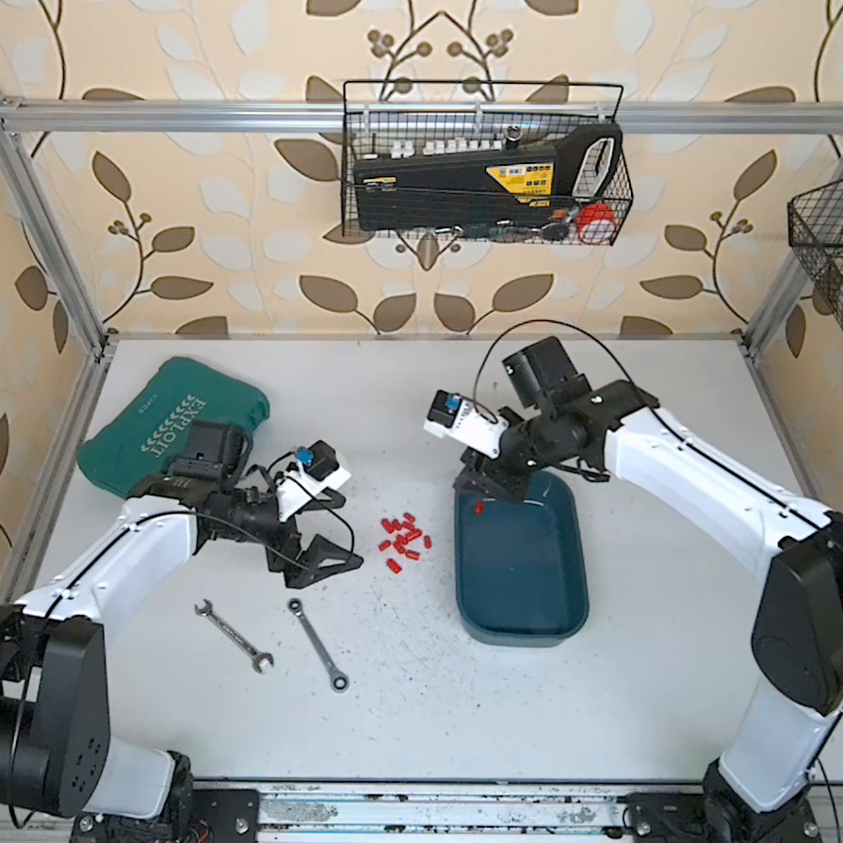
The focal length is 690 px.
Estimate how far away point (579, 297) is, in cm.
120.0
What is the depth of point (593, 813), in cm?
76.5
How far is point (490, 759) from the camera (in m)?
0.81
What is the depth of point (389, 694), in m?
0.85
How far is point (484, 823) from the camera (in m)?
0.76
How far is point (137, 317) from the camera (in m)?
1.23
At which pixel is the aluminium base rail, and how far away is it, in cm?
(306, 838), 75.6 cm
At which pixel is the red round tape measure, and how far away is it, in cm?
(595, 221), 87.8 cm
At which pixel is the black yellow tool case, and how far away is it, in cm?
(526, 183), 84.8 cm
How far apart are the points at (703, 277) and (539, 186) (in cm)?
48.0
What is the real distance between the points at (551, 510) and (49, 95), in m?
0.89
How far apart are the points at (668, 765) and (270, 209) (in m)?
0.91
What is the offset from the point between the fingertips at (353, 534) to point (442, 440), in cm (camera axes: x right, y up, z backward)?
10.2, 11.4, 3.4
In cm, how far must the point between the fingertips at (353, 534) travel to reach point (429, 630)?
18.4
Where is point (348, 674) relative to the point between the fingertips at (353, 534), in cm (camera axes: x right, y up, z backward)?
-0.8, -18.4, -4.5
